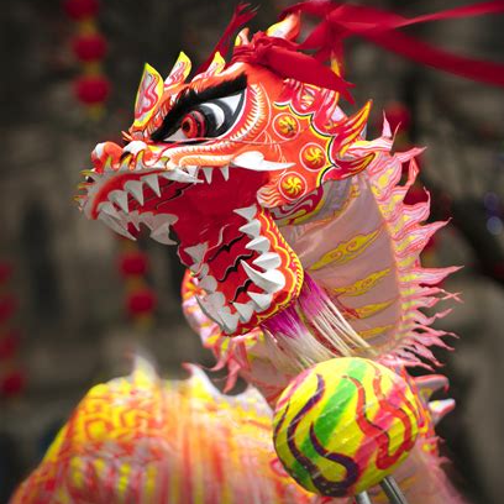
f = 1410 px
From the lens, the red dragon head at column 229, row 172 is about 318 centimeters away.
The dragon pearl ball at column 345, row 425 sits 303 centimeters from the camera.
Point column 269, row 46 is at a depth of 327 centimeters.
